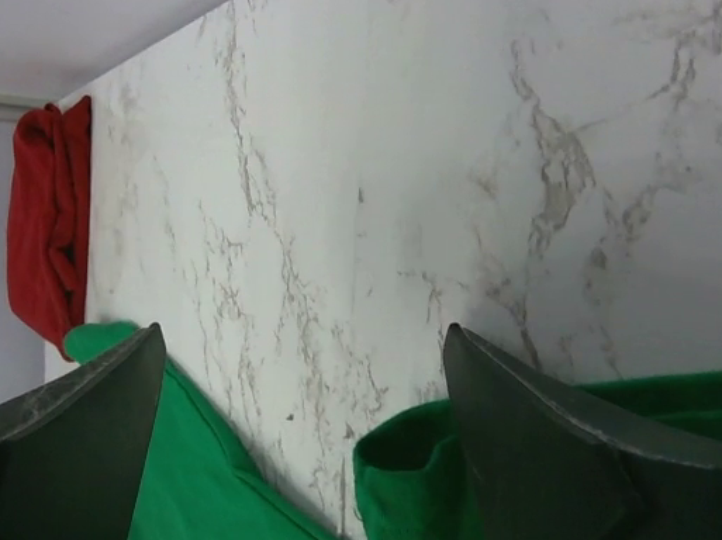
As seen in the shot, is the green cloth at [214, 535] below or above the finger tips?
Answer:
Below
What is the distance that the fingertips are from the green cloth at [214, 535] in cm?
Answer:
Approximately 17.9 cm
